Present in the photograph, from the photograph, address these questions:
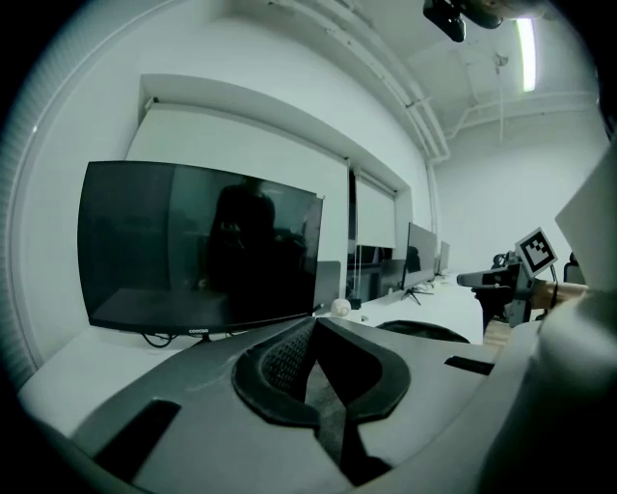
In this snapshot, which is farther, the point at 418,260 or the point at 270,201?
the point at 418,260

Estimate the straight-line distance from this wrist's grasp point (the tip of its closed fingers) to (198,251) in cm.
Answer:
27.4

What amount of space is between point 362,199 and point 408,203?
649 mm

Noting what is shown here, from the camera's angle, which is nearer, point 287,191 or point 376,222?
point 287,191

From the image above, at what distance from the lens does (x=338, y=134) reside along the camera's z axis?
750 mm

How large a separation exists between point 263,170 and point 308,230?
18.71 inches

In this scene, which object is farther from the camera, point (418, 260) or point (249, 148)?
point (418, 260)

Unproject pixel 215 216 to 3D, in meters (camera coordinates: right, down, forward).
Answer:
(-0.191, -0.062, 0.263)

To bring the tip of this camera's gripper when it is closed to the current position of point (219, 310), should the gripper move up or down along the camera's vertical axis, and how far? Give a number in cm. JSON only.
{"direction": "down", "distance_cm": 8.7}

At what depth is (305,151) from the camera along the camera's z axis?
2.547ft

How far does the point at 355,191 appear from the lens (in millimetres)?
1096

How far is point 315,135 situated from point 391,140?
0.960 metres

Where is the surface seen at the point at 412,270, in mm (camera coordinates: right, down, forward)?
(568, 131, 709)

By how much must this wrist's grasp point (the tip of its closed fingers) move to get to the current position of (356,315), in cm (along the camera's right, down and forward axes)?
(18.8, 23.8, 45.8)

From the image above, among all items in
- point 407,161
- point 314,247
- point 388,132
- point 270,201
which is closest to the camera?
point 270,201

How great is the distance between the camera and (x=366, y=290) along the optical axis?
4.089 feet

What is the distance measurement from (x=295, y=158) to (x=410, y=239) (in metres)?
0.760

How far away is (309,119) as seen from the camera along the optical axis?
641 millimetres

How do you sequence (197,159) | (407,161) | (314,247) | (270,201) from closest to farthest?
(270,201)
(314,247)
(197,159)
(407,161)

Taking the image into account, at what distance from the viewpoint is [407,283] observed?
68.4 cm

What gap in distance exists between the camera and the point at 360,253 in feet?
3.674

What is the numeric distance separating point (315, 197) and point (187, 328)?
45.3cm

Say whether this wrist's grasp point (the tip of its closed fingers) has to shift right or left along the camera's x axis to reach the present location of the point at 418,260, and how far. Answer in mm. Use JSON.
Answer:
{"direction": "right", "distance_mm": 648}

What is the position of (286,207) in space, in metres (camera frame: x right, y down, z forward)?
(-0.056, -0.096, 0.345)

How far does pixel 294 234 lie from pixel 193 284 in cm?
25.5

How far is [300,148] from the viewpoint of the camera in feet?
2.486

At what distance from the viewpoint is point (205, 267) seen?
0.260m
